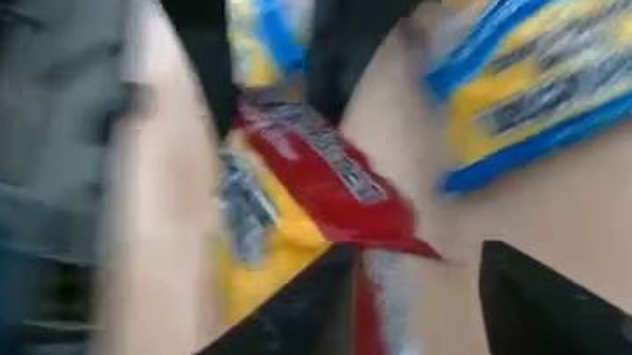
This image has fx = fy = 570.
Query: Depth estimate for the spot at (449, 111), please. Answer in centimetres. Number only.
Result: 25.6
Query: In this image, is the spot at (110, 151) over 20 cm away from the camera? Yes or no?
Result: Yes
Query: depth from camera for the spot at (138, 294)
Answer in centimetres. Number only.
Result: 36.1
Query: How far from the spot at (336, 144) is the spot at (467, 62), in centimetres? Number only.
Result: 12.3
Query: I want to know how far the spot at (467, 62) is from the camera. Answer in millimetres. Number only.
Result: 255
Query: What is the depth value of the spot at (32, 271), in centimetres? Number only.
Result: 34.4
